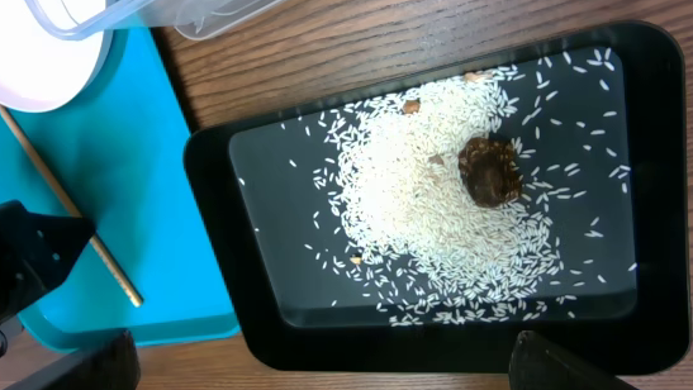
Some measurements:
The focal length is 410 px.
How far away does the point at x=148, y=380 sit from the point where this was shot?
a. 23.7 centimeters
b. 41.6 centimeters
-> b.
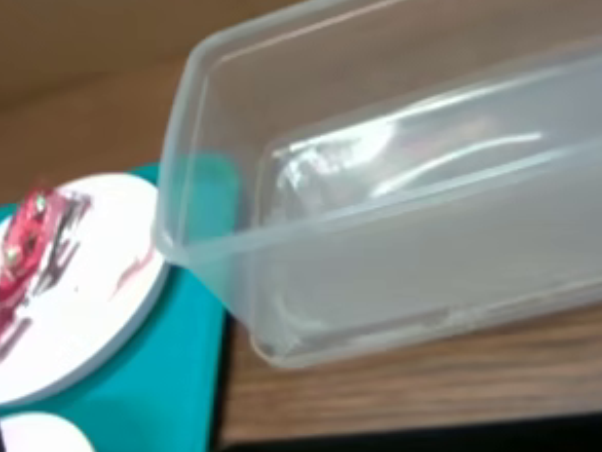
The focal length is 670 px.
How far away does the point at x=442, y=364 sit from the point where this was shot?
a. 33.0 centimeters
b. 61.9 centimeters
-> a.
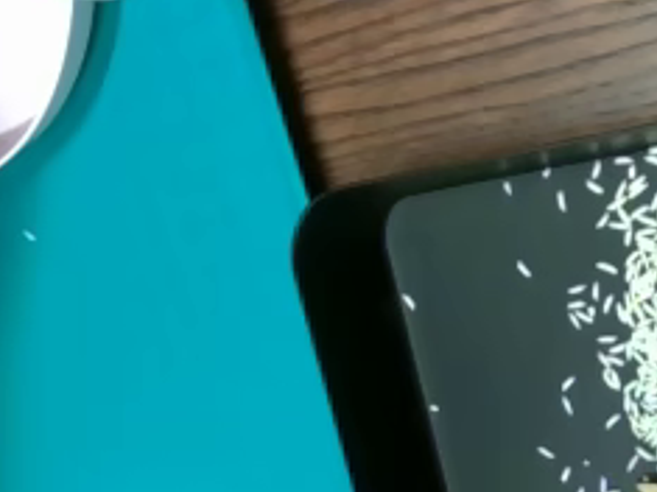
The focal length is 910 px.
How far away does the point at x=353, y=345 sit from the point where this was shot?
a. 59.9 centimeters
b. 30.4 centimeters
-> b.
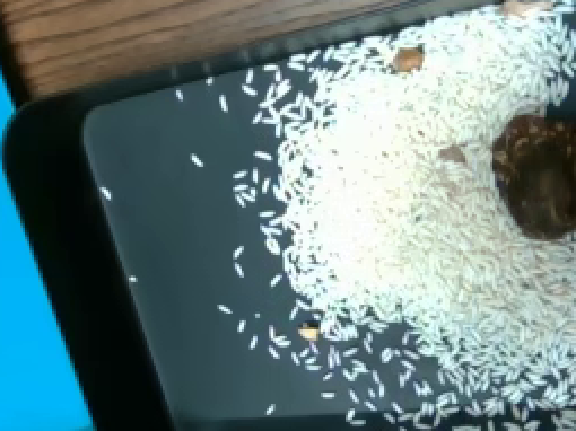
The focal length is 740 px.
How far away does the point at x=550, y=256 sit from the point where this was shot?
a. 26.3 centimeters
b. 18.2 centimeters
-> a.
